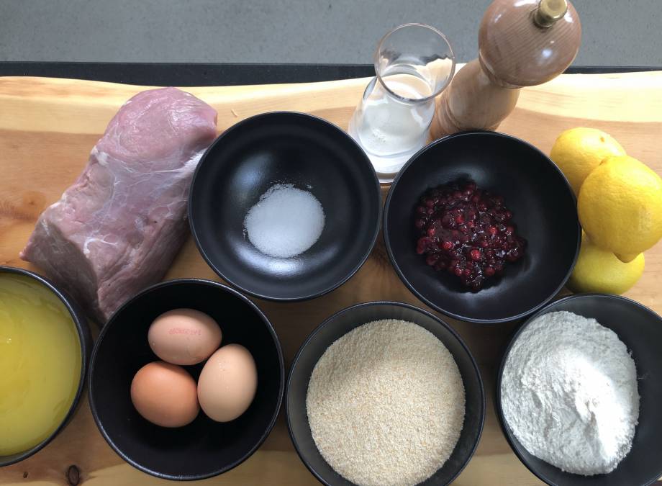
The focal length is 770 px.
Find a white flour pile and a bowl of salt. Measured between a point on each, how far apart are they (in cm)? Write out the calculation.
White flour pile: at (571, 394), depth ≈ 53.6 cm
Bowl of salt: at (285, 207), depth ≈ 58.9 cm
Difference across the image ≈ 24.2 cm
Depth difference = 58.9 − 53.6 = 5.3 cm
Straight-line distance = √(difference across the image² + depth difference²) = √(24.2² + 5.3²) = 24.8 cm
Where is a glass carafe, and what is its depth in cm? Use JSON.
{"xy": [401, 96], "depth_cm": 57.8}
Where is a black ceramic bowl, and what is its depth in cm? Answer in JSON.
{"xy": [203, 431], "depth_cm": 55.8}
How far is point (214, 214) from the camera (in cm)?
57.7
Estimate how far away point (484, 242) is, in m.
0.564
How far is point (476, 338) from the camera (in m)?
0.586
